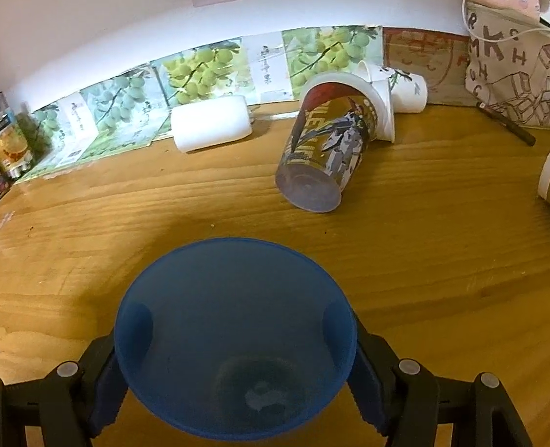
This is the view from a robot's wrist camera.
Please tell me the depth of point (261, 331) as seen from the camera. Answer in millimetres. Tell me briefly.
111 mm.

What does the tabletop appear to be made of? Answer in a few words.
Brown wood

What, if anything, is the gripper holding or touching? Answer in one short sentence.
The gripper is holding a blue cup.

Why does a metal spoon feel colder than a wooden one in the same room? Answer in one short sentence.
Metal conducts heat away from your hand faster than wood does.

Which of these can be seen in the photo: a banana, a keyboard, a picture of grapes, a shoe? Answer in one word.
Grapes

